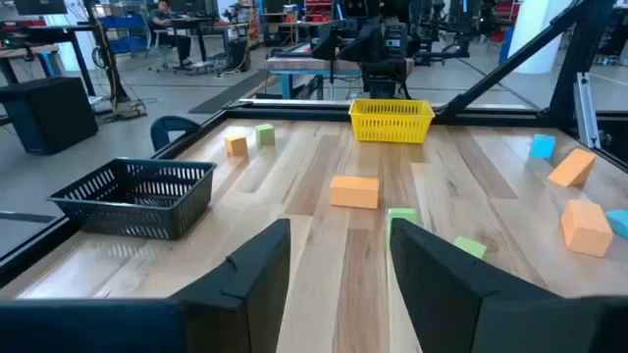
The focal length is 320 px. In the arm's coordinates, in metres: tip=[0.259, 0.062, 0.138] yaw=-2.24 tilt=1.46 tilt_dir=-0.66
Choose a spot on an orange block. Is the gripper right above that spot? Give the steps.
Orange block: at (587, 231)
Going straight down, the gripper lands: below the image
Offset right in the image ~ 0.260 m
Offset up in the image ~ 0.173 m
Image right, in the arm's axes = (cos(yaw), sin(yaw)) = (cos(-2.24), sin(-2.24)) = (-0.620, -0.784)
Image up, in the arm's axes = (-sin(yaw), cos(yaw)) = (0.784, -0.620)
Move = offset right * image right + offset up * image up = 0.260 * (-0.620, -0.784) + 0.173 * (0.784, -0.620) = (-0.026, -0.311) m
Goal = tip + move = (0.259, 0.062) + (-0.026, -0.311) = (0.233, -0.249) m
Distance to move = sqrt((-0.026)**2 + (-0.311)**2) = 0.312 m
Lined up (within 0.02 m)? 0.312 >= 0.02, so no
